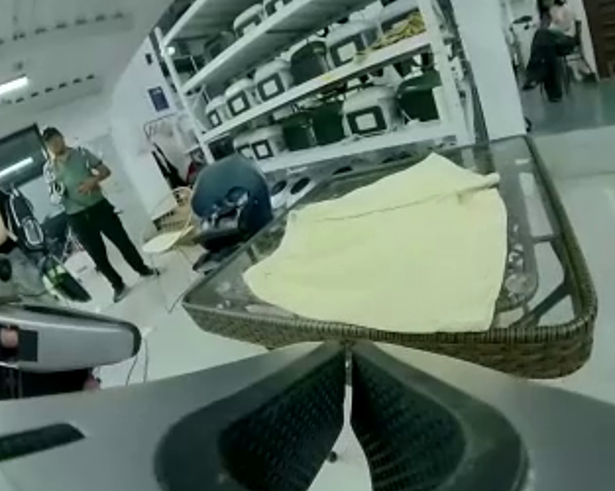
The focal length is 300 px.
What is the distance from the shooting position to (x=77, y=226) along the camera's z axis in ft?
8.279

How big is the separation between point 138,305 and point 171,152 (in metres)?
3.552

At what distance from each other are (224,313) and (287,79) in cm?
172.8

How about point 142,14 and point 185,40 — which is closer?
point 185,40

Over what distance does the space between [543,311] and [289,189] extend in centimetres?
210.7

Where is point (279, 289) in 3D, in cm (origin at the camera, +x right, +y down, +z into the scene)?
(-4.1, 6.5, 44.4)

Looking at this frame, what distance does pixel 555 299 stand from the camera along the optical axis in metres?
0.218

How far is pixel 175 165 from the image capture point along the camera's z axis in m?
5.120

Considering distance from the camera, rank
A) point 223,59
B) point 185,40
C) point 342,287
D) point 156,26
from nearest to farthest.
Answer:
point 342,287
point 223,59
point 185,40
point 156,26

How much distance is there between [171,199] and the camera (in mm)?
4909

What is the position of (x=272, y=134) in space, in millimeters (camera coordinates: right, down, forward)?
(-270, -795, 2055)

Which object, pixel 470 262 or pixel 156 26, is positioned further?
pixel 156 26

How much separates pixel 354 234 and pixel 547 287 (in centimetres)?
31.1

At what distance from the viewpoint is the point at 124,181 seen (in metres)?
4.432

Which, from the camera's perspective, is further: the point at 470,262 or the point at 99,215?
the point at 99,215

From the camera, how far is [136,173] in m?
4.574

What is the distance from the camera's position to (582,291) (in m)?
0.203

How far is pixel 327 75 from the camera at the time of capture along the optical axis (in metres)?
1.358

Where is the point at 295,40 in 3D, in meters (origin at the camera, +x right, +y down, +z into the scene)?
(-0.128, -1.527, 1.912)

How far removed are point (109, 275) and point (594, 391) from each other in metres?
3.613

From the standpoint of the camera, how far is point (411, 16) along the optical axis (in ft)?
3.330

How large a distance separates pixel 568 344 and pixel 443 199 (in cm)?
31.7

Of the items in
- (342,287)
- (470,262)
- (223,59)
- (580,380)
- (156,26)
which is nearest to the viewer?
(470,262)
